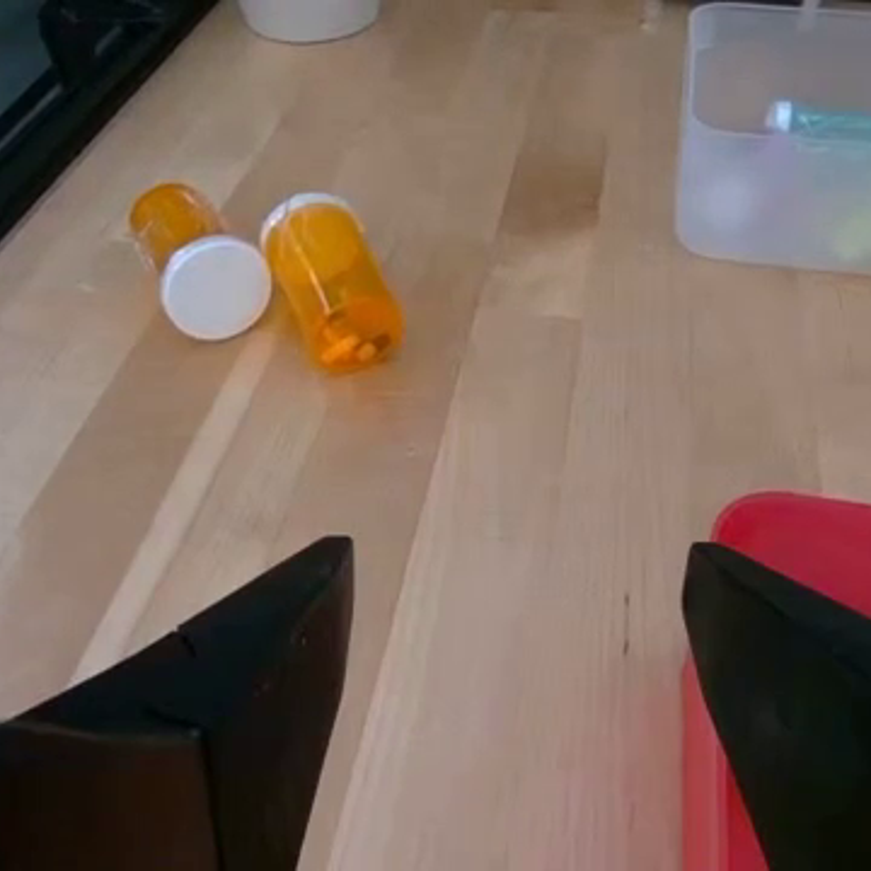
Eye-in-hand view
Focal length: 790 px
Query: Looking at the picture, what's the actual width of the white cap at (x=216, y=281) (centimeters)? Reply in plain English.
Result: Edge to edge, the white cap at (x=216, y=281) spans 4.4 cm.
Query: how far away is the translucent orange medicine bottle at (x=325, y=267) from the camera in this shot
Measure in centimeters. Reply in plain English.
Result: The estimated depth of the translucent orange medicine bottle at (x=325, y=267) from the camera is 31.5 cm.
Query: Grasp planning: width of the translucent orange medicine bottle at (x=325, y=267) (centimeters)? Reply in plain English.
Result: To fit around the translucent orange medicine bottle at (x=325, y=267), the fingers should spread 3.8 cm.
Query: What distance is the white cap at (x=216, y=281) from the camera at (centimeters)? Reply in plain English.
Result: The camera sees the white cap at (x=216, y=281) at a depth of 31.9 cm.
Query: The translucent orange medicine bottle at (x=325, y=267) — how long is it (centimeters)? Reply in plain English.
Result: The actual length of the translucent orange medicine bottle at (x=325, y=267) is close to 7.7 cm.
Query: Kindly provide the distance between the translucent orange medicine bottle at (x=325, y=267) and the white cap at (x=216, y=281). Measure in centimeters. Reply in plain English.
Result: The vector from the translucent orange medicine bottle at (x=325, y=267) to the white cap at (x=216, y=281) has a length of 4.6 cm.
